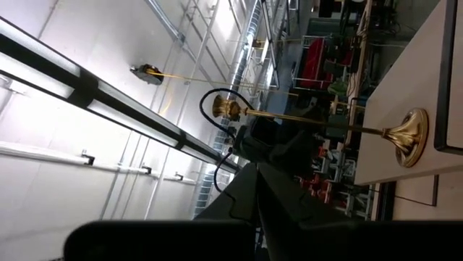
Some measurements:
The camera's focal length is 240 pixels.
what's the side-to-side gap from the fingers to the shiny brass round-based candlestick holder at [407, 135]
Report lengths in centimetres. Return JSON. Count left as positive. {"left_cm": -18.8}
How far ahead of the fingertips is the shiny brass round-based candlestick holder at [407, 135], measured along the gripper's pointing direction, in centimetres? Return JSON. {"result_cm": 15.0}
